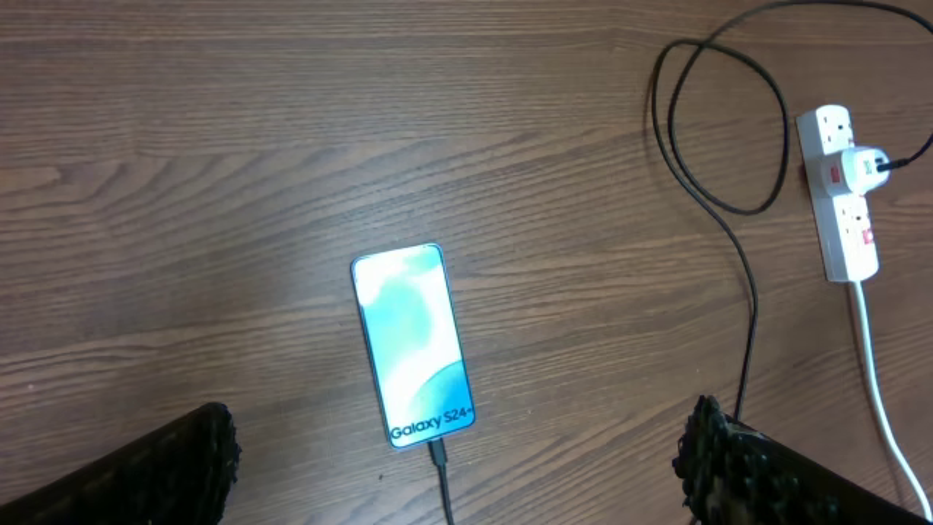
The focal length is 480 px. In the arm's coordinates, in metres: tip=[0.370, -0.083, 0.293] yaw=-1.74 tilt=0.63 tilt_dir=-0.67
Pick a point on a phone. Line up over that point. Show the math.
Phone: pixel (400, 276)
Spot straight below the gripper: (340, 335)
Gap right in the image ~ 0.046 m
Gap up in the image ~ 0.048 m
Image right, in the arm's axes = (cos(yaw), sin(yaw)) = (cos(-1.74), sin(-1.74)) = (-0.168, -0.986)
Image up, in the arm's axes = (-sin(yaw), cos(yaw)) = (0.986, -0.168)
Move = gap right * image right + gap up * image up = 0.046 * (-0.168, -0.986) + 0.048 * (0.986, -0.168) = (0.040, -0.053) m
New position = tip + move = (0.370, -0.083) + (0.040, -0.053) = (0.410, -0.136) m
Length of the move = sqrt(0.040**2 + (-0.053)**2) = 0.066 m
Lined up before the move (within 0.02 m)? 0.066 >= 0.02, so no
